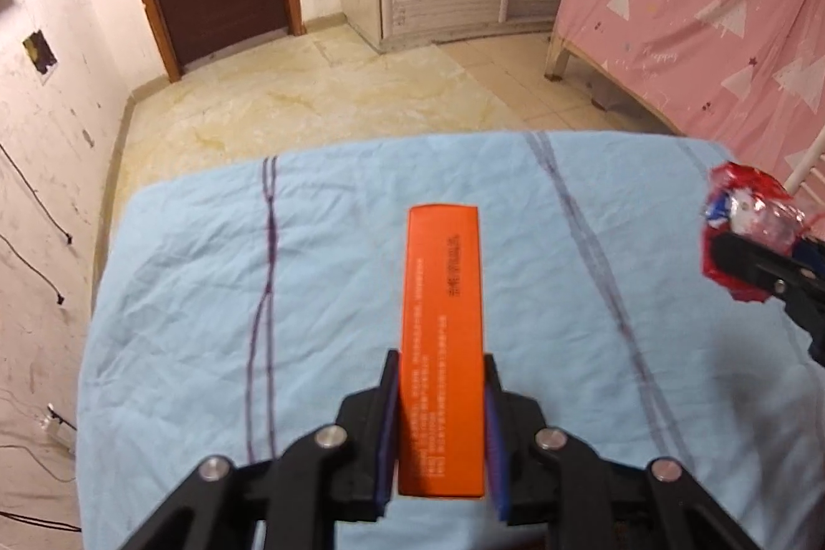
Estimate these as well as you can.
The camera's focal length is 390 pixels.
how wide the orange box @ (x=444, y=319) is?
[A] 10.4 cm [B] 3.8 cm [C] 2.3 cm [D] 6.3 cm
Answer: C
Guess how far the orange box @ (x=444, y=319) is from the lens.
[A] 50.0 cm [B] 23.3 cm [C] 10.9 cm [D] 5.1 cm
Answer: C
